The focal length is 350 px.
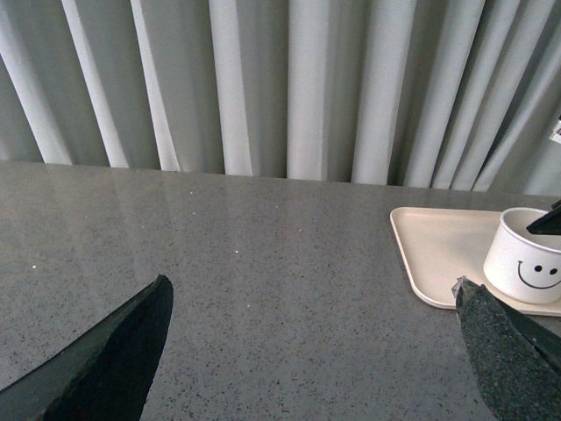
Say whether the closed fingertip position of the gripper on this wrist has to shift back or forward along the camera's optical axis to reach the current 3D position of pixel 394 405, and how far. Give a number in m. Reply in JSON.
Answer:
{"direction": "forward", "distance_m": 0.206}

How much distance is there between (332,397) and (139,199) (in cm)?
48.3

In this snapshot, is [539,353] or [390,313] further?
[390,313]

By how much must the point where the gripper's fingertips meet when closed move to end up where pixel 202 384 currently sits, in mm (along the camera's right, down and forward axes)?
(-81, 135, 220)

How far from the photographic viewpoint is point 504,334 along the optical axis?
0.079 m

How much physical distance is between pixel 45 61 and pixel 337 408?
0.752m

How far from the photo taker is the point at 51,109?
27.00 inches

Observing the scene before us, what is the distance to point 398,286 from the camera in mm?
441

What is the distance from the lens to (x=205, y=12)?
1.899 ft

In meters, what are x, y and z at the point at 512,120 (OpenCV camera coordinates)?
(0.399, -0.163, 0.594)

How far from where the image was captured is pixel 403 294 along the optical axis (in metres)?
0.429

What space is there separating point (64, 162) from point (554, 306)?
89.4cm

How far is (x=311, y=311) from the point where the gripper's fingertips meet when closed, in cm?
31.5

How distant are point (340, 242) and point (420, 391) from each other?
240mm

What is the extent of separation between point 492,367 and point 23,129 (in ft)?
3.007

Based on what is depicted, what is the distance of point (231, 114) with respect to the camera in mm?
639

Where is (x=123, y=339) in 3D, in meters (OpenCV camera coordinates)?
(-0.033, 0.026, 0.073)

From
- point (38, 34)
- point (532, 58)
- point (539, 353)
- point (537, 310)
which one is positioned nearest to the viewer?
point (539, 353)

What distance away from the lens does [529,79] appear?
1.830 feet

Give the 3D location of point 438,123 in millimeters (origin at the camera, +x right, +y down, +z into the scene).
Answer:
(277, -161, 606)

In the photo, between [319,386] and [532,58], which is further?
[532,58]

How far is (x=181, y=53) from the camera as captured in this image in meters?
0.604

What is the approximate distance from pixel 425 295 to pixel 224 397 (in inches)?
10.36

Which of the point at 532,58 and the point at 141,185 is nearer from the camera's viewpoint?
the point at 532,58

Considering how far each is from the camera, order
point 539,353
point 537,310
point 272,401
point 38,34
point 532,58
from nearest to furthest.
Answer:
point 539,353
point 272,401
point 537,310
point 532,58
point 38,34

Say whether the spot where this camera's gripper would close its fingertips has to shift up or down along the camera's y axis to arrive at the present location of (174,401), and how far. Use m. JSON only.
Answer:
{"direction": "down", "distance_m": 0.143}

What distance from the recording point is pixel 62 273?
45.6cm
